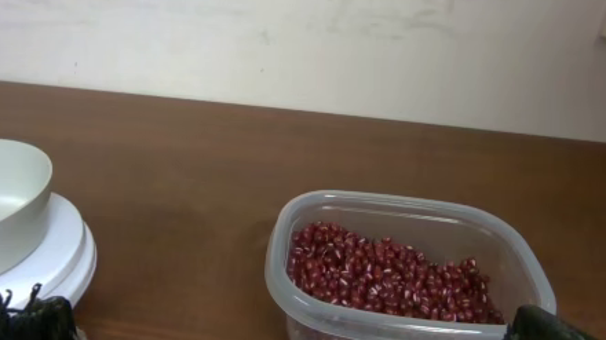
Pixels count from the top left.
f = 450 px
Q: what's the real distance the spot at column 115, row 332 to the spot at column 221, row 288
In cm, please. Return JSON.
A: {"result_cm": 7.7}
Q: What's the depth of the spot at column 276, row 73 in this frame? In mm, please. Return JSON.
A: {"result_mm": 603}
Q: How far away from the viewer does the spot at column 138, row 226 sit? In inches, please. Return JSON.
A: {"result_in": 15.1}
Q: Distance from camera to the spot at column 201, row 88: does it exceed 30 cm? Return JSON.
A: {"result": true}
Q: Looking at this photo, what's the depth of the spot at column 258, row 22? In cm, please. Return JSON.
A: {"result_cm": 57.0}
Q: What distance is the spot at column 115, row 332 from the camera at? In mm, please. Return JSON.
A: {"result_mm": 290}
